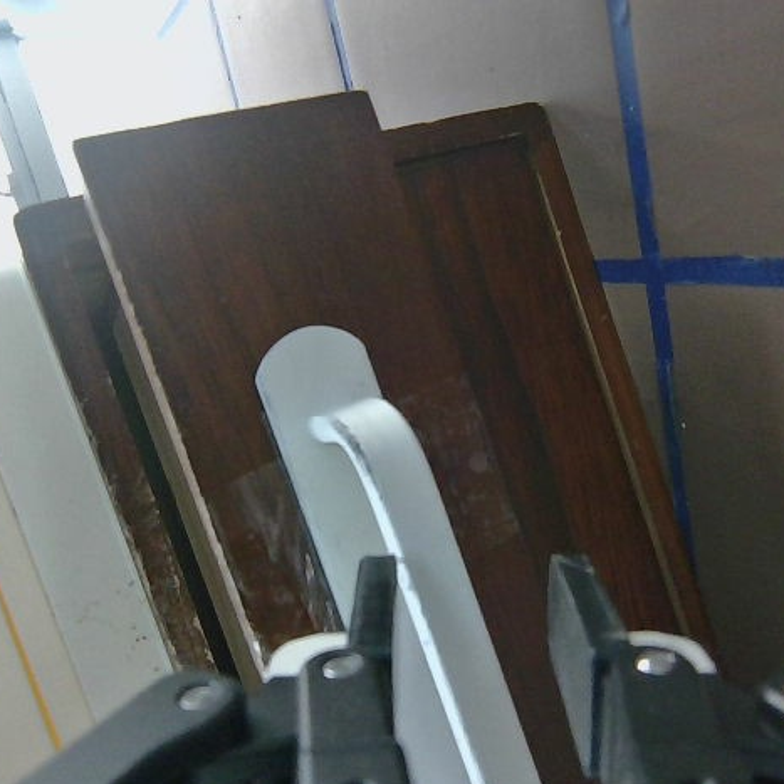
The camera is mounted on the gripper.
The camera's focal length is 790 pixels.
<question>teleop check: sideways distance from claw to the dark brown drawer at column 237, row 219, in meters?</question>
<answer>left 0.059 meters</answer>
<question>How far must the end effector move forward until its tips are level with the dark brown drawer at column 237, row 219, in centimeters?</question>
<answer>about 5.8 centimeters</answer>
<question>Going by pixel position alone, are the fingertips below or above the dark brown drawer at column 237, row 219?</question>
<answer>below</answer>
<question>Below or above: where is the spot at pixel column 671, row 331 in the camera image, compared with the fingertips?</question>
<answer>above</answer>
